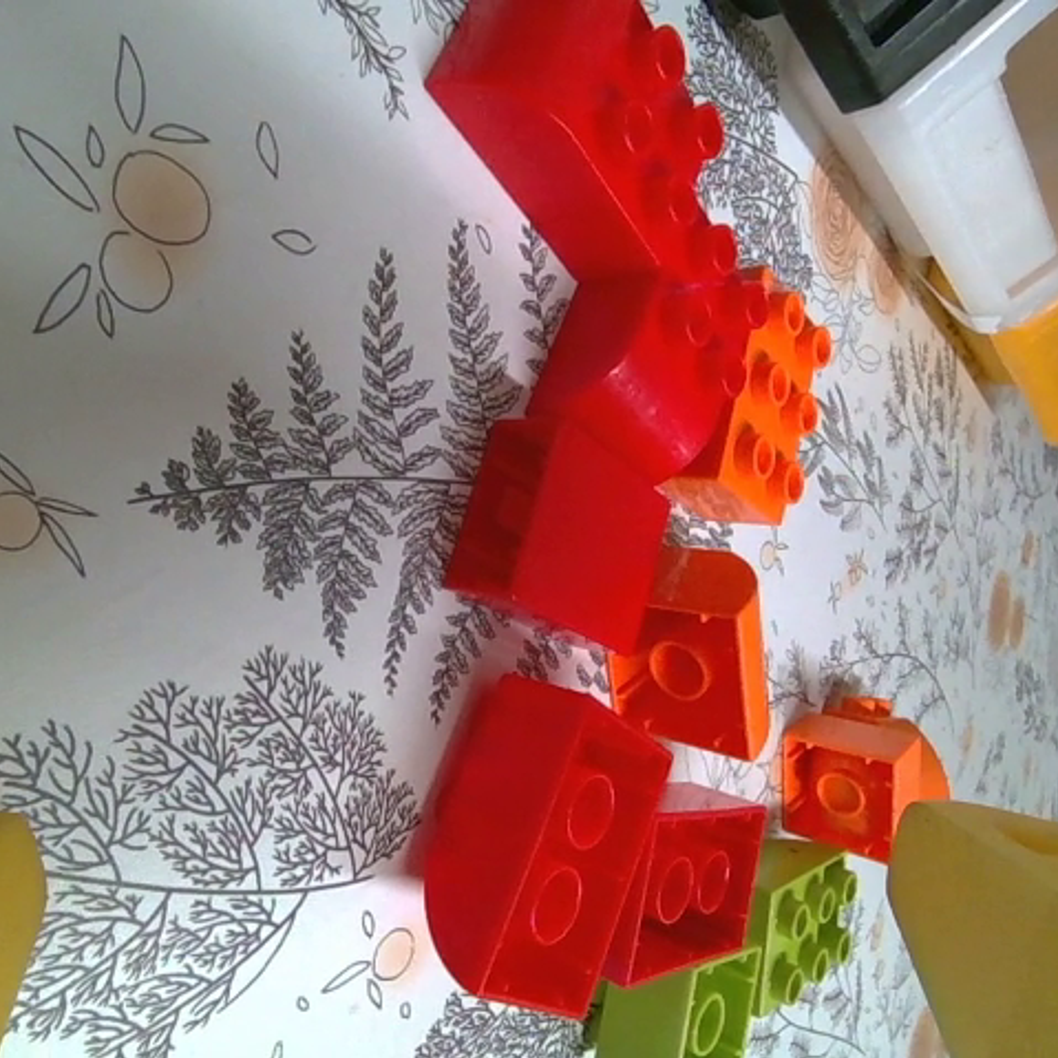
Prompt: Is the red lego seen at <546, 805> small enough across to fit a 2 cm opening? Write 1 for yes and 0 for no.
Response: 0

